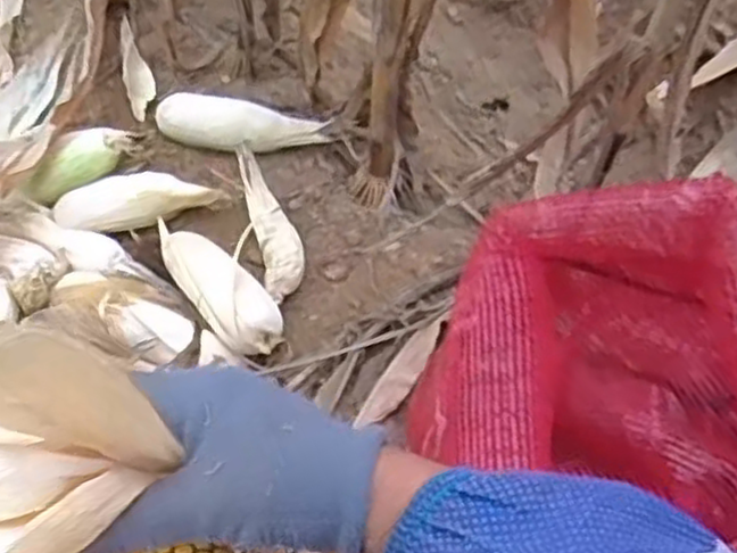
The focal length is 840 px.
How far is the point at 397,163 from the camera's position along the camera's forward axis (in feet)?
3.432

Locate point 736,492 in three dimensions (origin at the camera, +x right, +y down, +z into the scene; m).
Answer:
(0.228, 0.141, 0.590)

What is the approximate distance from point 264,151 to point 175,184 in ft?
0.421

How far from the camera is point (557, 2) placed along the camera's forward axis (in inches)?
34.67

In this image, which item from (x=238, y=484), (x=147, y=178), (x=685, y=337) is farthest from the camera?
(x=147, y=178)

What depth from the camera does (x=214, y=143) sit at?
1077mm

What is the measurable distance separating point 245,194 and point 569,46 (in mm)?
375

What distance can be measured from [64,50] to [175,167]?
35.4cm

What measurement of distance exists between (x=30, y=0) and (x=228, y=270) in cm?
81.5

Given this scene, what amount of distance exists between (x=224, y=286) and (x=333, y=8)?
13.54 inches

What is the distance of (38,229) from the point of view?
1005mm

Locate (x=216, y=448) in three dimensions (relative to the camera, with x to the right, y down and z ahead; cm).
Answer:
(-5.8, 6.4, 30.5)

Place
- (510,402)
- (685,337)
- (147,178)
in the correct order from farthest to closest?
(147,178) > (685,337) > (510,402)

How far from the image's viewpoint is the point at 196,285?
0.877 meters

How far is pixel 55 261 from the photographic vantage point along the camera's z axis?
3.211 feet

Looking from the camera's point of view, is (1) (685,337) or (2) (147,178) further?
(2) (147,178)

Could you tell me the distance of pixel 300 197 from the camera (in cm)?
103.5

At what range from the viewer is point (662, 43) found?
0.677 metres

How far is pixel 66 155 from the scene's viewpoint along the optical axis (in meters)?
1.018

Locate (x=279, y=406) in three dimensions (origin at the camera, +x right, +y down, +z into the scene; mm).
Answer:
(-36, 50, 318)

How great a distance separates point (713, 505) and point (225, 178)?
0.637 meters

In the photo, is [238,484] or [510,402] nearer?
[238,484]
